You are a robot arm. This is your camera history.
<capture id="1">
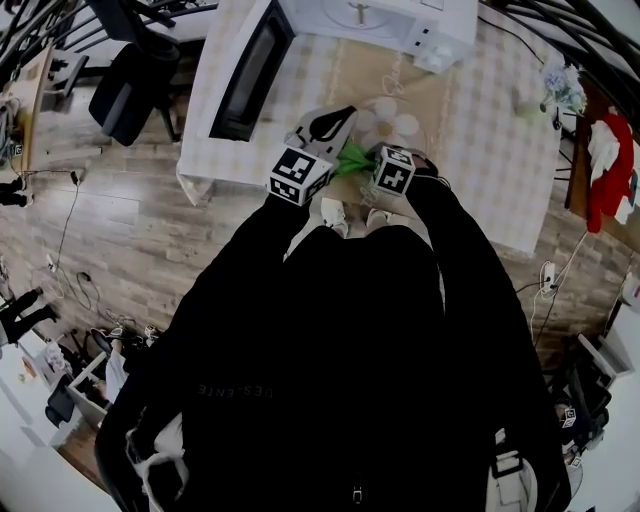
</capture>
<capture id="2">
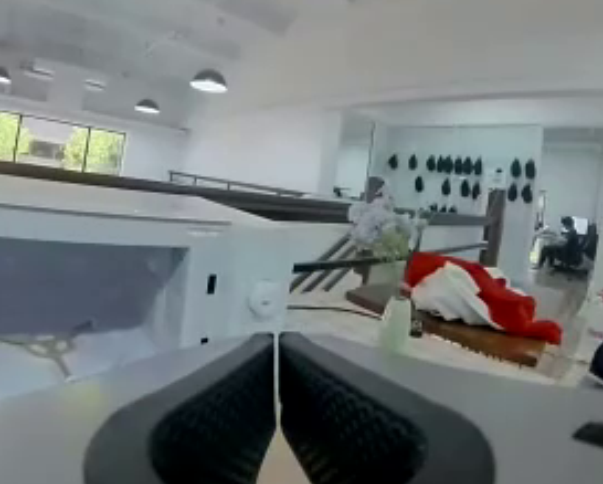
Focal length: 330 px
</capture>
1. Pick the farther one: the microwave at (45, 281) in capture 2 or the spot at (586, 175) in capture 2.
spot at (586, 175) in capture 2
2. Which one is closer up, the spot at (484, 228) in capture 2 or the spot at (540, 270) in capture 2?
spot at (484, 228) in capture 2
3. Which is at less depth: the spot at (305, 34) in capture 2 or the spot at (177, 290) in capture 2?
spot at (177, 290) in capture 2
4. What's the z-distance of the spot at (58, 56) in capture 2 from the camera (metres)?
4.26
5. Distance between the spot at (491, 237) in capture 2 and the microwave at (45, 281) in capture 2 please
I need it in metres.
3.16
